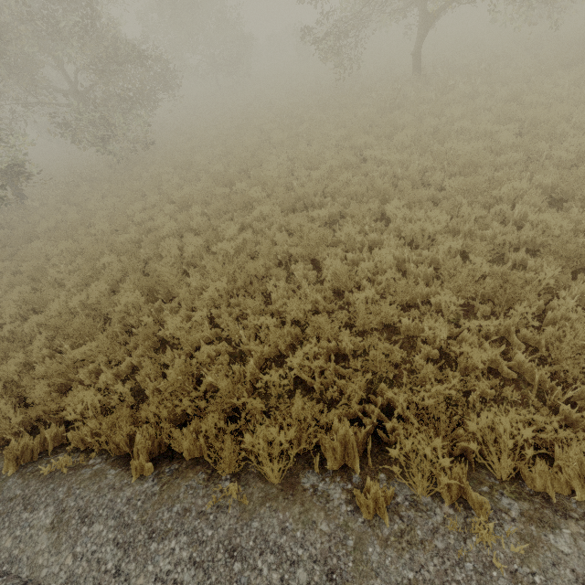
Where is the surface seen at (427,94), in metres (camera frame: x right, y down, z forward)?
(5.35, -7.86, 11.62)

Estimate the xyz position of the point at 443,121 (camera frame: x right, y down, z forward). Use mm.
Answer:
(5051, -5722, 9766)

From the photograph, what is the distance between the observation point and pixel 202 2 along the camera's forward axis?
2328 cm

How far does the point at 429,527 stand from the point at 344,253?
4.72m

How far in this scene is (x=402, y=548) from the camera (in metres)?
2.68

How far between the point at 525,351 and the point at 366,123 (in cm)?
1042

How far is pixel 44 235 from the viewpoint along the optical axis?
38.5 feet

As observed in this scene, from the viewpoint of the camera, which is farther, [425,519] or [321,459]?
[321,459]

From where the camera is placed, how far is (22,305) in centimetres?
766

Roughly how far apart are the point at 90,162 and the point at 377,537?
932 inches

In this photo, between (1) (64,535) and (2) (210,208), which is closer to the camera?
(1) (64,535)

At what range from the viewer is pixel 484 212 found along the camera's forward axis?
5.71 meters

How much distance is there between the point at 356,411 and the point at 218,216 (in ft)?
24.1

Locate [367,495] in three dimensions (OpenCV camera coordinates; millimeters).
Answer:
(748, 2017, 2900)

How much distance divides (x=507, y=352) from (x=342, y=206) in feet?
16.2

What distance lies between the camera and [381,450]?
371 centimetres

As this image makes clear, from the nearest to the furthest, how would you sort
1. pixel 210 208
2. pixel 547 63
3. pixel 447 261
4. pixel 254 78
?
pixel 447 261
pixel 210 208
pixel 547 63
pixel 254 78

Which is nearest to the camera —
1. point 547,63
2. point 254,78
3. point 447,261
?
point 447,261

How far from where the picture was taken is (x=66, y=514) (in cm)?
363

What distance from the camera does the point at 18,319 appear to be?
8.11 meters

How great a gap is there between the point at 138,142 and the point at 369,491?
18.4 metres

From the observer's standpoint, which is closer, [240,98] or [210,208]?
[210,208]

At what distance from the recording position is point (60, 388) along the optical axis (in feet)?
18.9
